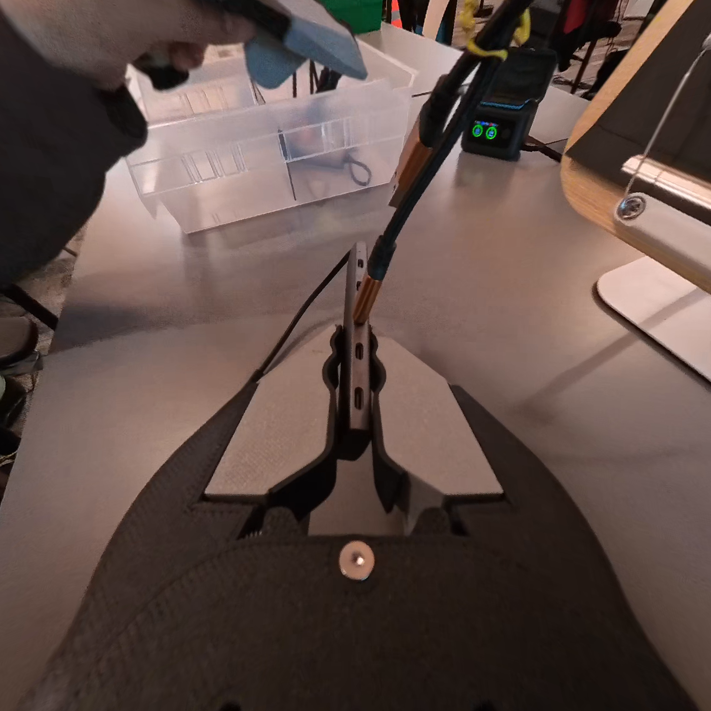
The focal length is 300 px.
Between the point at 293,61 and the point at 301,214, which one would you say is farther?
the point at 301,214

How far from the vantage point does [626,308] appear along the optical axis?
234mm

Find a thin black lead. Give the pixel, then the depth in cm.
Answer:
(303,310), 25.8 cm

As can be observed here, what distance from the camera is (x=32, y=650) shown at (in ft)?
0.479

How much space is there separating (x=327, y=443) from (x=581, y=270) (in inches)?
11.83

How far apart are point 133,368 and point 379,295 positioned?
21.2cm

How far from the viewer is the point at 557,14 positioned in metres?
1.633

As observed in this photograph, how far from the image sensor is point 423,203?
13.62 inches

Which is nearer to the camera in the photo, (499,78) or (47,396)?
(47,396)

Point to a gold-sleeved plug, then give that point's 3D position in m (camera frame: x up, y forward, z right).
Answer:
(367,296), at (0.022, 0.111, 0.004)

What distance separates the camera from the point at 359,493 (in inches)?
6.93

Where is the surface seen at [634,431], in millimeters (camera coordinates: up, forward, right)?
(-47, 184, 173)

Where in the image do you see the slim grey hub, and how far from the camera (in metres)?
(357, 369), 0.110 metres

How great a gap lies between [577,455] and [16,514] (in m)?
0.343

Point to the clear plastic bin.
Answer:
[269, 154]

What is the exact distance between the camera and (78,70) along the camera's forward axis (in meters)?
0.184

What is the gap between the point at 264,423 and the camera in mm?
81

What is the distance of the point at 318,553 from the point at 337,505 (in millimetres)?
134

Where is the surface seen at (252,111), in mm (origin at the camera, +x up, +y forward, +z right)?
(217, 265, -92)

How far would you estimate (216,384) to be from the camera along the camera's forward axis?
0.226 metres
